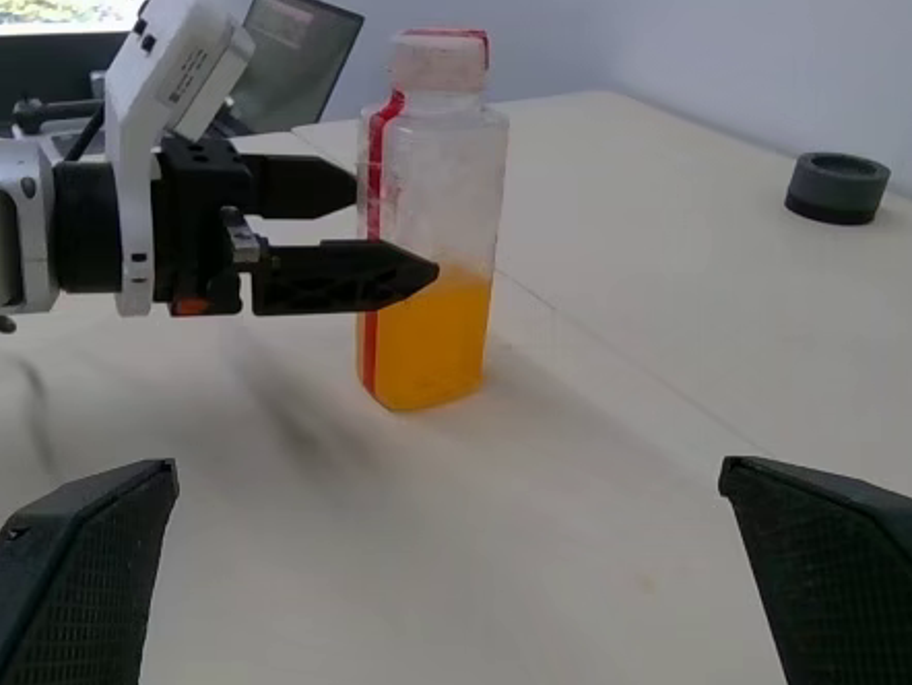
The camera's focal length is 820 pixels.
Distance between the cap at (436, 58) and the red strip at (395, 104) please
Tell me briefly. Just about 1 in.
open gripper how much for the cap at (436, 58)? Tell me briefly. It's about 1 in across.
